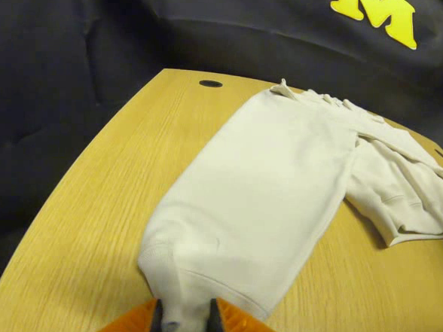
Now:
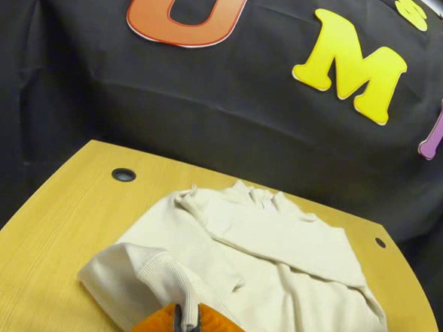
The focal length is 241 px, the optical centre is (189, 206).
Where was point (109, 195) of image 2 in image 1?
[206, 96]
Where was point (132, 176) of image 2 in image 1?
[218, 84]
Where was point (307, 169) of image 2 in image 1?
[363, 85]
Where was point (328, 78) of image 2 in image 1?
[360, 11]
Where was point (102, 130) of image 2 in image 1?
[172, 61]
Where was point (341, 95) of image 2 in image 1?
[374, 24]
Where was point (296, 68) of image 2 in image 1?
[332, 3]
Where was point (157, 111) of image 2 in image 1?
[224, 39]
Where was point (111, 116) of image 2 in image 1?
[181, 45]
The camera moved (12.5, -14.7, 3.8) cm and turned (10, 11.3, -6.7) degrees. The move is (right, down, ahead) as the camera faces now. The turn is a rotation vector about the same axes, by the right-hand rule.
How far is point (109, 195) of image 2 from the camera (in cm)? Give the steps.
Match in image 1: (206, 96)
Lens distortion: too large to triangulate
Depth ≈ 43.1 cm
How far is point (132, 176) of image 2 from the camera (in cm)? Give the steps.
Match in image 1: (218, 84)
Lens distortion: too large to triangulate
Depth ≈ 50.4 cm
